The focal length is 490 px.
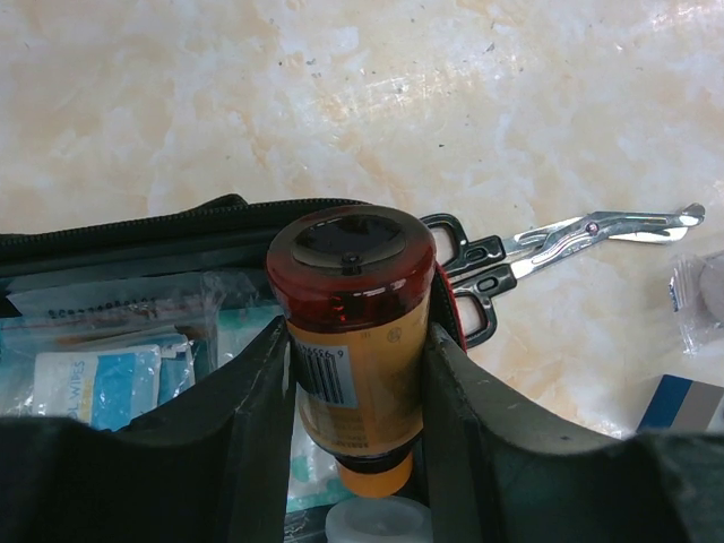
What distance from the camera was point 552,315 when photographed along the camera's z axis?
0.766ft

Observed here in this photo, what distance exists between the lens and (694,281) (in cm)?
23.7

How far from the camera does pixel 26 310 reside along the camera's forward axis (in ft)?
0.634

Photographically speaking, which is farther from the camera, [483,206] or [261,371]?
[483,206]

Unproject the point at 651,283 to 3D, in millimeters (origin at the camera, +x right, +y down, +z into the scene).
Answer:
(140, 6, 236)

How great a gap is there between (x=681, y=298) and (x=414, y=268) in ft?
0.606

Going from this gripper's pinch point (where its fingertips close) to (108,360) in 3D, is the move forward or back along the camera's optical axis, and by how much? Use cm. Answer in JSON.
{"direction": "forward", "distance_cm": 4.4}

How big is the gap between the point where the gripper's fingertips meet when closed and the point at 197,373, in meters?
0.087

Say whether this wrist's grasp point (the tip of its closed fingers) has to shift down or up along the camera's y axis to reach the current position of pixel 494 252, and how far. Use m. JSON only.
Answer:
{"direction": "up", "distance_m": 0.028}

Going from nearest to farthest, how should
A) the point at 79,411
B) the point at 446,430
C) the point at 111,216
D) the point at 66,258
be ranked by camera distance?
the point at 446,430 → the point at 66,258 → the point at 79,411 → the point at 111,216

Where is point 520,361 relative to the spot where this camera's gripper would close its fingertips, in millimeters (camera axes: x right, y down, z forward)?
(77, 23, 83)

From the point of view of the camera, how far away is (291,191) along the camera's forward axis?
23.3 cm

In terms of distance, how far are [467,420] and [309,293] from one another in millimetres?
51

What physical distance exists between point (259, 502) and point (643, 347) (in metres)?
0.216

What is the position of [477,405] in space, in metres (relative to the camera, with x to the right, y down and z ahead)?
(0.020, 0.023, 0.084)

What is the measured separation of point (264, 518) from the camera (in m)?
0.084

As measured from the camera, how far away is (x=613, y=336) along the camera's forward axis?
23.4 cm

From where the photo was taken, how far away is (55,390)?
192 mm

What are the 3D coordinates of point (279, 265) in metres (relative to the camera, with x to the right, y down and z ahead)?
(-0.021, -0.002, 0.123)

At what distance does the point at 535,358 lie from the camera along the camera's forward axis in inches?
9.14

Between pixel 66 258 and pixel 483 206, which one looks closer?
pixel 66 258

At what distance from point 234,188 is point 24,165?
0.331 feet

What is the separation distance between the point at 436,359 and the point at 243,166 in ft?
0.516

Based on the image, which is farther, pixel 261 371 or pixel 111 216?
pixel 111 216

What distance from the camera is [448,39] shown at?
0.239 m

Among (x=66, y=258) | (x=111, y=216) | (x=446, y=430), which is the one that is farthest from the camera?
(x=111, y=216)
